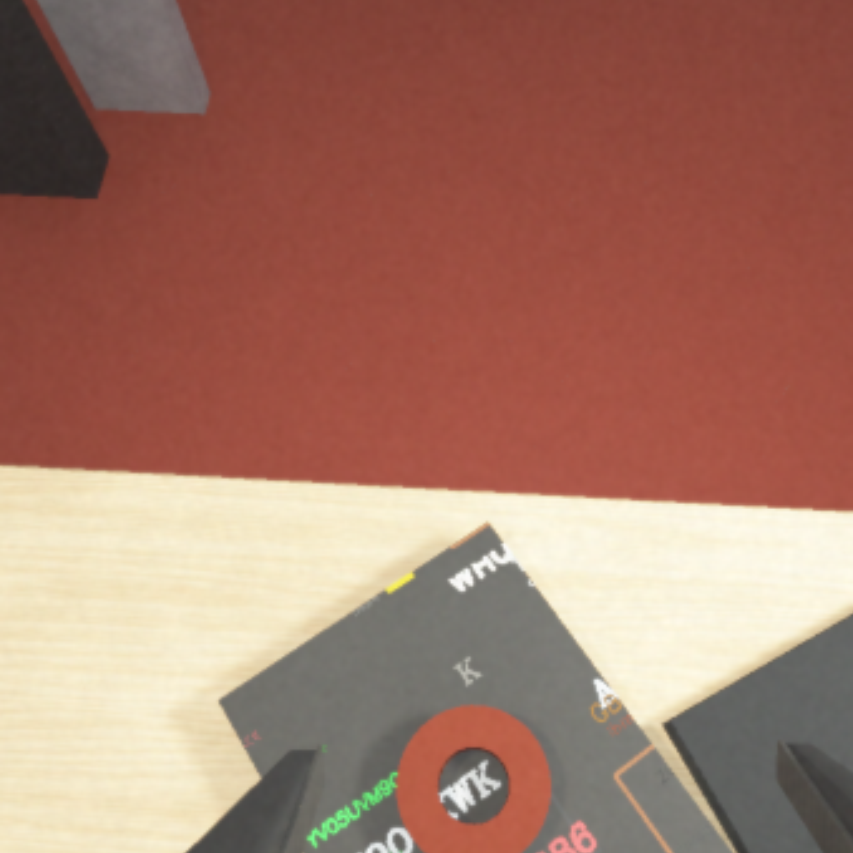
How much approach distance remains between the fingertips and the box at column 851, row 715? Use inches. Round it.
11 in
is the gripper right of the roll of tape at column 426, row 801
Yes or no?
yes
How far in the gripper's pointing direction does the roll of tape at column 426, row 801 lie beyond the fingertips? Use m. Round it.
0.23 m
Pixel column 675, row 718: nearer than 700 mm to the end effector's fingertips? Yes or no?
yes
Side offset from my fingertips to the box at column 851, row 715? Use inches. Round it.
right: 7 in
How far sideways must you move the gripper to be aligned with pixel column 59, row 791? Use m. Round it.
left: 0.21 m
